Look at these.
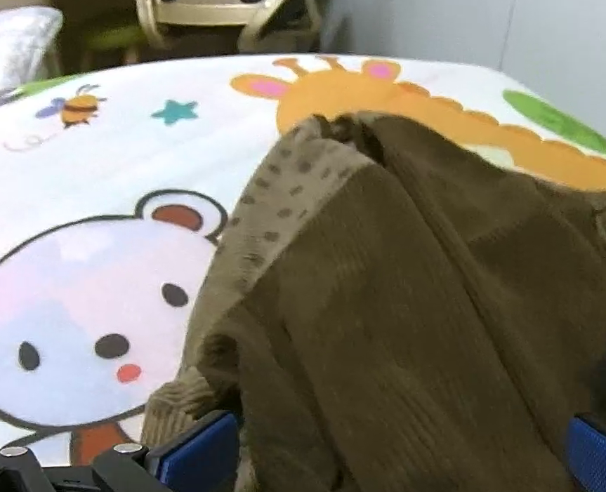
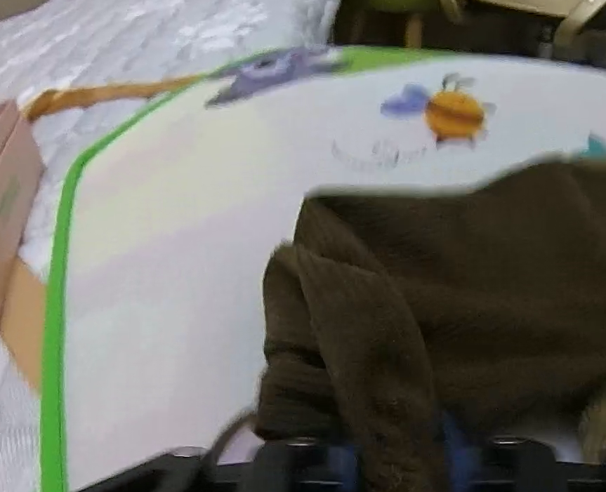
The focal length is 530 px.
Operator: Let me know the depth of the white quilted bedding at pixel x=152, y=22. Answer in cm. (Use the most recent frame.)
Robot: 70.7cm.
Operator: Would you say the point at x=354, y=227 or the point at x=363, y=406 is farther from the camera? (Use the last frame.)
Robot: The point at x=354, y=227.
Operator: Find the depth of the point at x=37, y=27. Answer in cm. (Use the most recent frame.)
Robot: 93.2cm.
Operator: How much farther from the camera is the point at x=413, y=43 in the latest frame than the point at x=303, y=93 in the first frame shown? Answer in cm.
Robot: 96.9cm.
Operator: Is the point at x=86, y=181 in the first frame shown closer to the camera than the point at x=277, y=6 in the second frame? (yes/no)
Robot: Yes.
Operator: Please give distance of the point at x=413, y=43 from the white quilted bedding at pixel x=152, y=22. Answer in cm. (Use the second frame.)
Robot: 96.8cm.
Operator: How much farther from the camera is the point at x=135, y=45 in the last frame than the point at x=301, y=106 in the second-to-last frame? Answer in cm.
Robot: 15.1cm.
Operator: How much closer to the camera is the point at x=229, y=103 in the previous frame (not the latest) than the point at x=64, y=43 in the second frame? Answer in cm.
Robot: 25.9cm.
